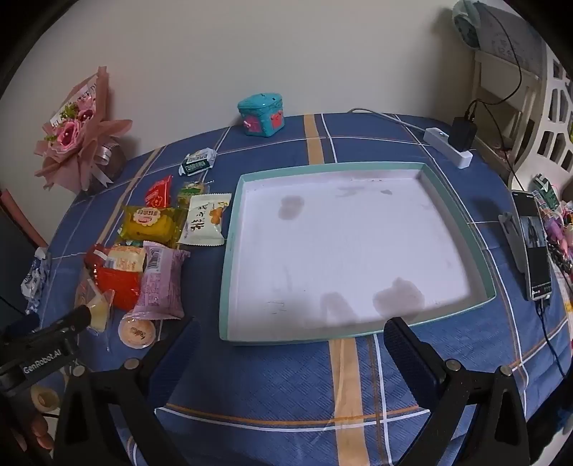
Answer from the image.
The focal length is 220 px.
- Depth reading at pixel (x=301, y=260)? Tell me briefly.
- Maybe 246mm.
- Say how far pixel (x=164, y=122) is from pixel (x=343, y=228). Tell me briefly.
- ~564mm
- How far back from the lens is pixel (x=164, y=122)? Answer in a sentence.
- Pixel (x=164, y=122) sits about 457mm away.
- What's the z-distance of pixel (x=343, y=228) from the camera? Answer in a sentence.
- That's 263mm.
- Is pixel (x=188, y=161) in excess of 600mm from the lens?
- No
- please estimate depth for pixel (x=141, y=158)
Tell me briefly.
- Roughly 503mm.
